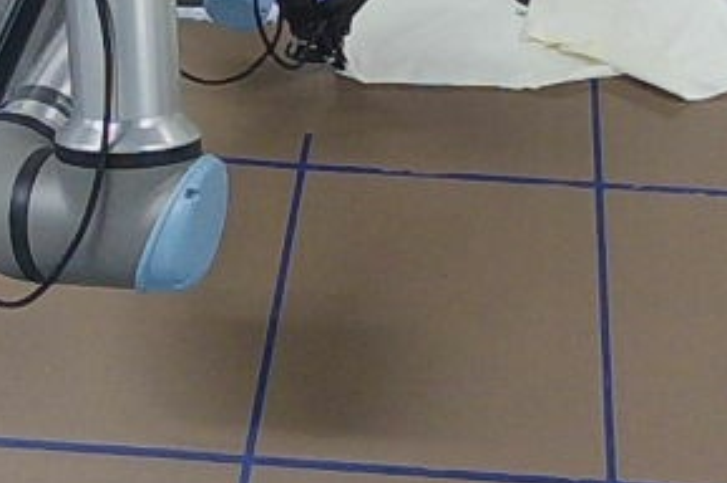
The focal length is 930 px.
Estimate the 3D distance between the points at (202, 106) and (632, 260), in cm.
63.0
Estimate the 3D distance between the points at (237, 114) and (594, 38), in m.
0.534
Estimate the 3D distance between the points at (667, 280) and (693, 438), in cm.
20.5
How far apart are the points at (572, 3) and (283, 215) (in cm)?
57.2
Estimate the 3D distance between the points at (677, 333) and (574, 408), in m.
0.163
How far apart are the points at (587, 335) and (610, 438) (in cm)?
12.8
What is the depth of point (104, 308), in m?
1.134
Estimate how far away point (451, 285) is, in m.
1.151
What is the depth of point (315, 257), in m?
1.175
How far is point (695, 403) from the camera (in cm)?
106.2
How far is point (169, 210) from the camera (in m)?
0.727
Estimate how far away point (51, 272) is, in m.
0.754
